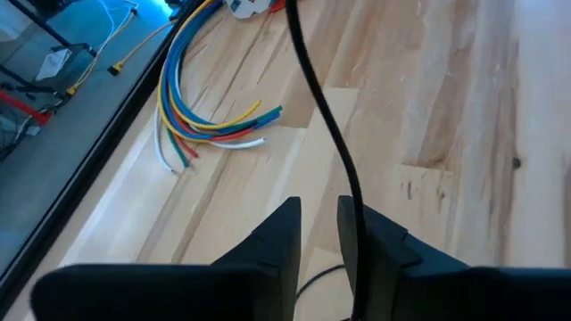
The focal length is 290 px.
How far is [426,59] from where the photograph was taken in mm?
280

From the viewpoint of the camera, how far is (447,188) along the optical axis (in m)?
0.214

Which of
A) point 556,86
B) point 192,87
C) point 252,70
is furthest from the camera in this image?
point 192,87

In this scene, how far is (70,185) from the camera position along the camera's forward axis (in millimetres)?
359

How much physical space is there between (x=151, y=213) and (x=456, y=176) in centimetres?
29.5

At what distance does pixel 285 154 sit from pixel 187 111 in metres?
0.161

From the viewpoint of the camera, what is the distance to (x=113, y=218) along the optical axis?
33.0cm

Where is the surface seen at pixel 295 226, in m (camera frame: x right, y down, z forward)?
(0.002, 0.018, 0.080)

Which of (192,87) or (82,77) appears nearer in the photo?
(192,87)

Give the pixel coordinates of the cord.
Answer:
(326, 116)

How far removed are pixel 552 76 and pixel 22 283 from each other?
56.0 cm

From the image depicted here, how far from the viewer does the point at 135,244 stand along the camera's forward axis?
0.299 metres

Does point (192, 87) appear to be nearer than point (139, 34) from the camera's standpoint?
Yes

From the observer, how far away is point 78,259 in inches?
12.46

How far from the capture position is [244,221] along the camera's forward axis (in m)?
0.264

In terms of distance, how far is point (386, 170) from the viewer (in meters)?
0.239

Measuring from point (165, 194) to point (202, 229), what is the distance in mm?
73

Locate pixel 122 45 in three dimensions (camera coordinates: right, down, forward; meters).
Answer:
(-1.581, -1.134, 2.735)
